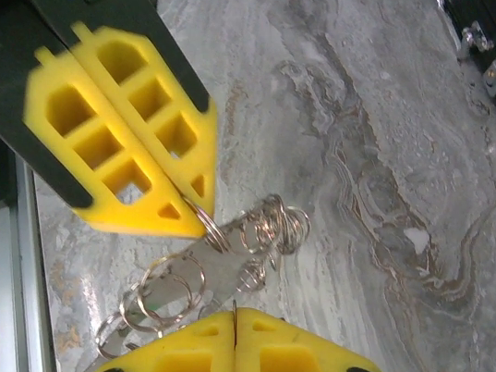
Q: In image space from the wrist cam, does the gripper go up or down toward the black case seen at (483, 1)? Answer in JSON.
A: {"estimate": "up"}
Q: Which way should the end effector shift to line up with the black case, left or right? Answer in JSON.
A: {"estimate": "right"}
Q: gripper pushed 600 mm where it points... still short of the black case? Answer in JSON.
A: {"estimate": false}
